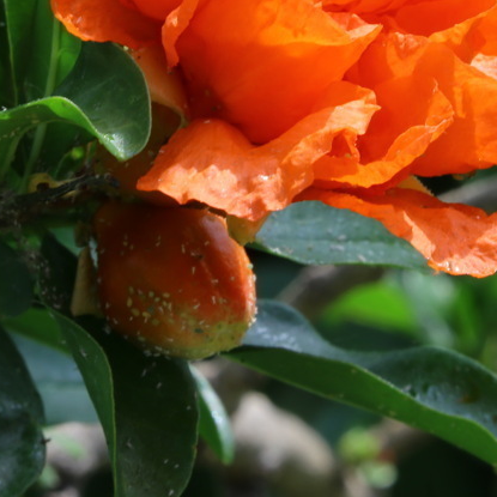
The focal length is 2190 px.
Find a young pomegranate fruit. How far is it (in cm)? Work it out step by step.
Location: (173, 279)
Edge pixels: (95, 213), (242, 338)
Span in pixels = sqrt((242 - 95)^2 + (338 - 213)^2) = 193 px
Real span: about 2.0 cm
Distance = focal length * real span / span in pixels = 2190 * 2.0 / 193 = 22.7 cm
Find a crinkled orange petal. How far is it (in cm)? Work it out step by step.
Location: (250, 164)
Edge pixels: (141, 189), (371, 115)
Span in pixels = sqrt((371 - 141)^2 + (189 - 115)^2) = 242 px
Real span: about 2.3 cm
Distance = focal length * real span / span in pixels = 2190 * 2.3 / 242 = 20.8 cm
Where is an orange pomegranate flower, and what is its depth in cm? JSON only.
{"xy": [317, 20], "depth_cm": 21.0}
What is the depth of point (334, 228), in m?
0.253
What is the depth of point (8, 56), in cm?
23.1
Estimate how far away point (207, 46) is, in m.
0.216
